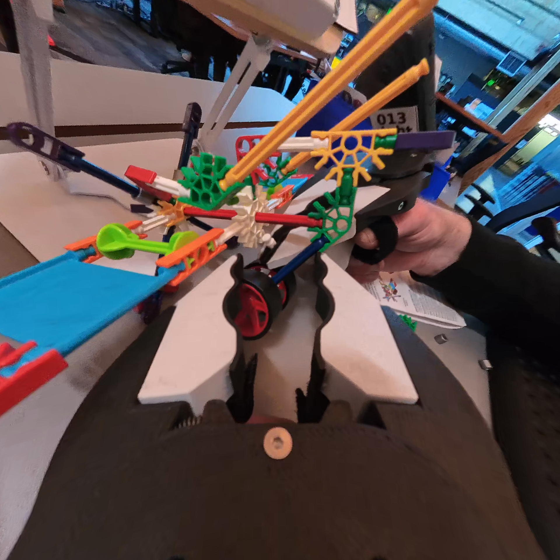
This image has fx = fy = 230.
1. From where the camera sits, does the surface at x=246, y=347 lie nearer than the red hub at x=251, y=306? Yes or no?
no
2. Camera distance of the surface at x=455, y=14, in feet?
15.1
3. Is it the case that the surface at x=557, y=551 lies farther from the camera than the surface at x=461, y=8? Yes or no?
no
